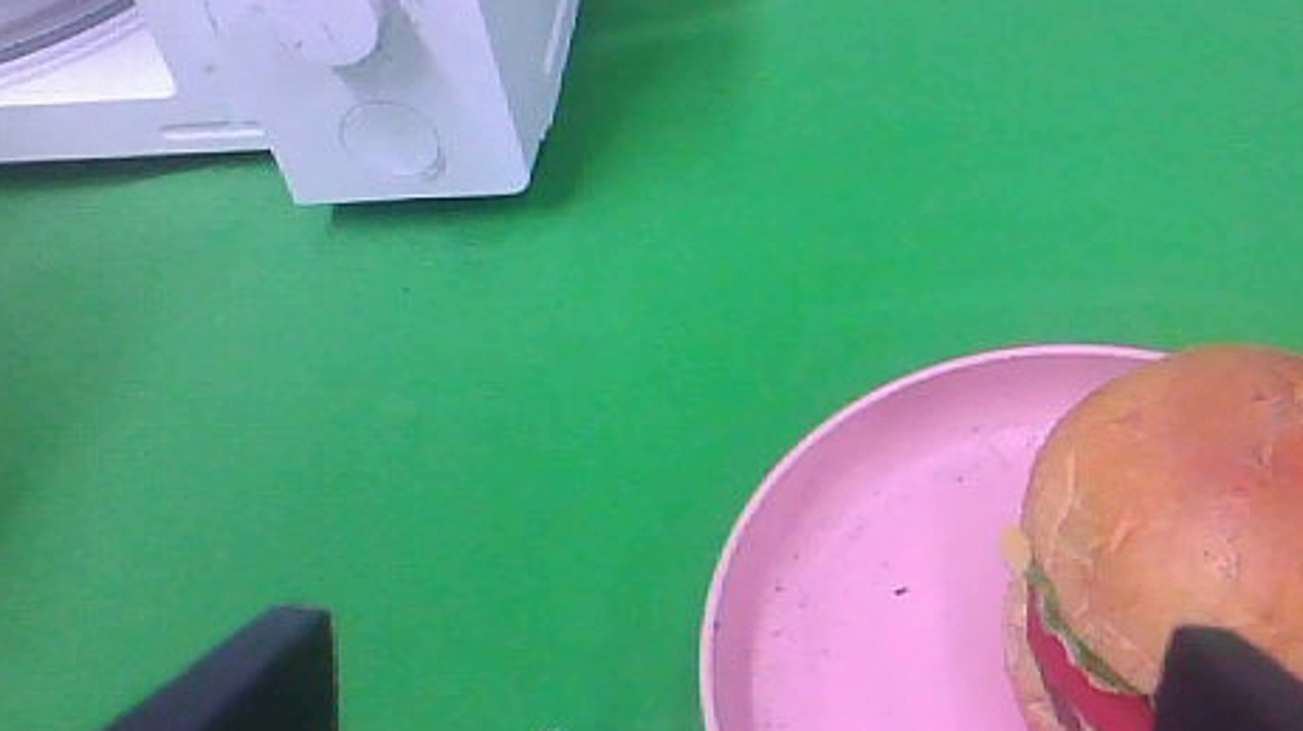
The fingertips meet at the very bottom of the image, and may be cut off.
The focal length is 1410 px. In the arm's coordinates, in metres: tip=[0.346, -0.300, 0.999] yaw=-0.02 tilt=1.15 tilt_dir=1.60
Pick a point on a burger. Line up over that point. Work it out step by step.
Burger: pixel (1262, 568)
Going straight down, the gripper lands: below the picture
Offset right in the picture ≈ 0.087 m
Offset up in the picture ≈ 0.098 m
Picture right, in the arm's axes = (cos(yaw), sin(yaw)) = (cos(-0.02), sin(-0.02)) = (1.000, -0.020)
Picture up, in the arm's axes = (-sin(yaw), cos(yaw)) = (0.020, 1.000)
Move = offset right · picture right + offset up · picture up = 0.087 · (1.000, -0.020) + 0.098 · (0.020, 1.000) = (0.089, 0.096) m
Target = tip + move = (0.346, -0.300) + (0.089, 0.096) = (0.435, -0.204) m
Length of the move = √(0.089² + 0.096²) = 0.131 m
Lined up to begin with (within 0.02 m)? 0.131 ≥ 0.02, so no
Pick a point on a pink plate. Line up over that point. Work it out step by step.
Pink plate: pixel (870, 709)
Going straight down, the gripper lands: below the picture
Offset right in the picture ≈ 0.011 m
Offset up in the picture ≈ 0.135 m
Picture right, in the arm's axes = (cos(yaw), sin(yaw)) = (cos(-0.02), sin(-0.02)) = (1.000, -0.020)
Picture up, in the arm's axes = (-sin(yaw), cos(yaw)) = (0.020, 1.000)
Move = offset right · picture right + offset up · picture up = 0.011 · (1.000, -0.020) + 0.135 · (0.020, 1.000) = (0.014, 0.135) m
Target = tip + move = (0.346, -0.300) + (0.014, 0.135) = (0.360, -0.165) m
Length of the move = √(0.014² + 0.135²) = 0.136 m
Lined up to begin with (within 0.02 m)? 0.136 ≥ 0.02, so no
